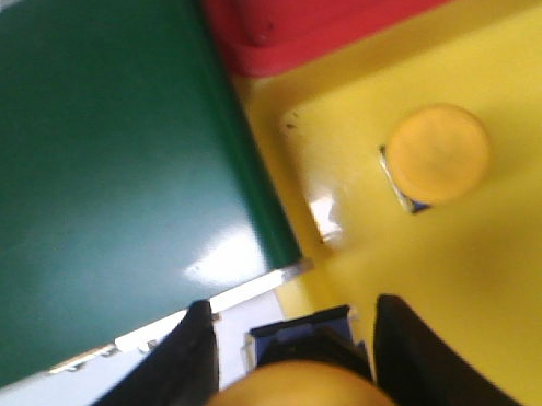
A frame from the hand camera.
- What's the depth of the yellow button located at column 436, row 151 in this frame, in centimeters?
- 19.8cm
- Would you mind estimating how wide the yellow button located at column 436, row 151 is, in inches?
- 1.4in
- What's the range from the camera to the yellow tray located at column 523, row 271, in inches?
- 10.3in
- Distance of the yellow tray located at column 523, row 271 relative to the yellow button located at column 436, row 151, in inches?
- 4.1in
